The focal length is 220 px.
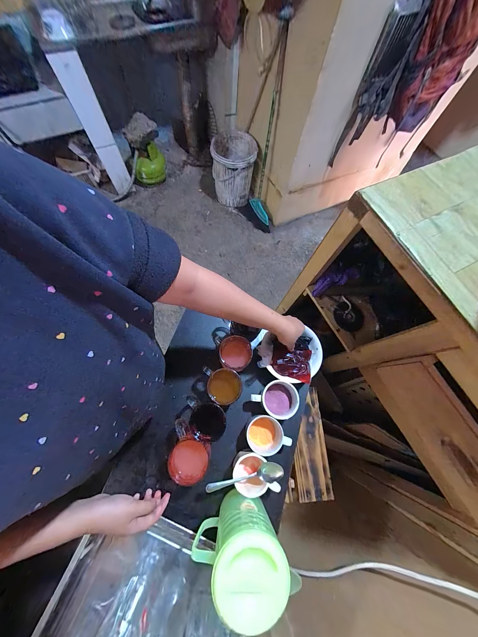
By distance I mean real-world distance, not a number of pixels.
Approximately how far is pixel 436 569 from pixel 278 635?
39.1 centimetres

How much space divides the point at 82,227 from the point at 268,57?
1.406 meters

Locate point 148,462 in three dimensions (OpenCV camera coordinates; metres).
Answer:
(-0.210, 0.333, 0.513)

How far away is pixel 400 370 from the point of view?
0.483 metres

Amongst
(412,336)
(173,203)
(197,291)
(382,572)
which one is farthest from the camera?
(173,203)

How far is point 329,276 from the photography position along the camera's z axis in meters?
0.677

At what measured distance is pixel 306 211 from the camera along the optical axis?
5.267 ft

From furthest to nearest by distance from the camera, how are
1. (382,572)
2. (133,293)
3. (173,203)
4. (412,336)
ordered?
1. (173,203)
2. (382,572)
3. (412,336)
4. (133,293)

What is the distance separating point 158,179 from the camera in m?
1.487

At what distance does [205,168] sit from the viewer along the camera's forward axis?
1617mm

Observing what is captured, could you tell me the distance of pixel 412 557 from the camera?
0.553 metres

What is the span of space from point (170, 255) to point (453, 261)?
0.482 meters

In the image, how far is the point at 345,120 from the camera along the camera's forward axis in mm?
1262

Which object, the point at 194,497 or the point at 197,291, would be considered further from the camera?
the point at 194,497

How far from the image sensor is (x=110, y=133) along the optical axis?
1.181 metres

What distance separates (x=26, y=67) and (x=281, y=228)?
1.465 m

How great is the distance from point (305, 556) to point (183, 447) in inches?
23.59

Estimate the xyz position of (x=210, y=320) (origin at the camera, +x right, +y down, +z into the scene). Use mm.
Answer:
(-81, 4, 636)

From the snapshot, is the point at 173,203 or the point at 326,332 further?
the point at 173,203

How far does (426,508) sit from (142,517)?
76.2cm

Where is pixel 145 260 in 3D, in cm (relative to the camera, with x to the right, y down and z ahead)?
(-10.9, -6.7, 25.8)

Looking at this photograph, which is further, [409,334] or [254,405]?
[254,405]

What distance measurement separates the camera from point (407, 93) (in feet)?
3.367
